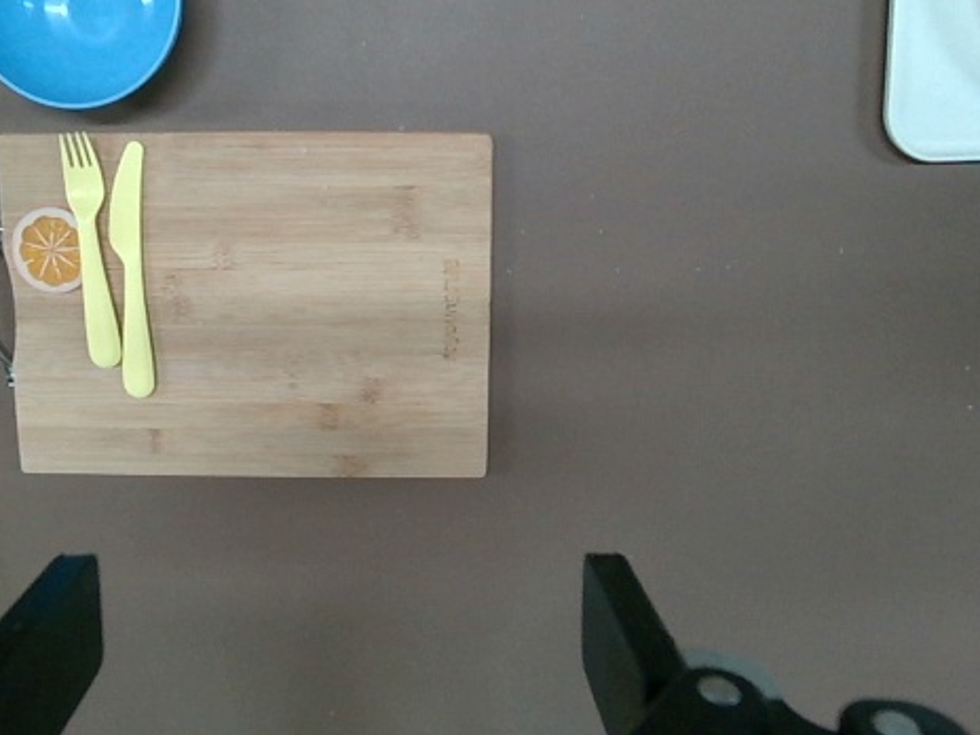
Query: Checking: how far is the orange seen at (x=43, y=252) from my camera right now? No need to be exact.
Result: The orange seen at (x=43, y=252) sits about 55cm away.
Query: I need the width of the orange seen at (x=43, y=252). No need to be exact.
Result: That'd be about 5cm.
